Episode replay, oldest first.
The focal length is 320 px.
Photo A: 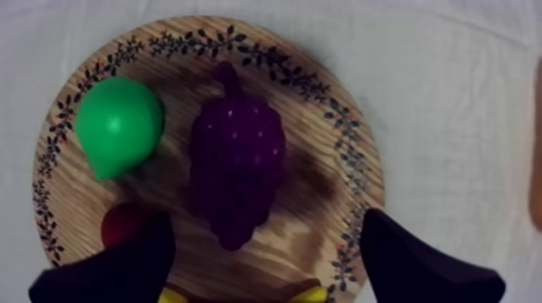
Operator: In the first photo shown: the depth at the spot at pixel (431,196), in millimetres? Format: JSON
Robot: {"estimate_mm": 251}
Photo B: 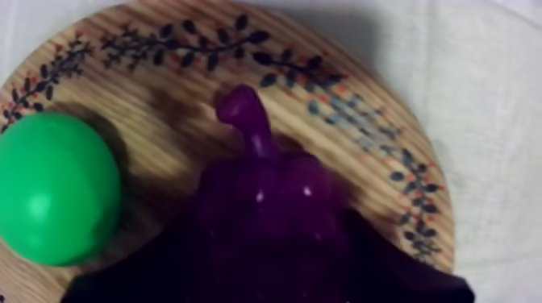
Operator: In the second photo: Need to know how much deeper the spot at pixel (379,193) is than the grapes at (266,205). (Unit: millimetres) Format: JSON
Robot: {"estimate_mm": 41}
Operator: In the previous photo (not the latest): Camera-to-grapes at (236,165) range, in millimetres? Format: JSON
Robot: {"estimate_mm": 189}
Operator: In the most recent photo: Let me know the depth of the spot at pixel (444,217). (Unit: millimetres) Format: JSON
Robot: {"estimate_mm": 142}
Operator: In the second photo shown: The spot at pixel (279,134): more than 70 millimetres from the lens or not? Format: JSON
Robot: {"estimate": true}
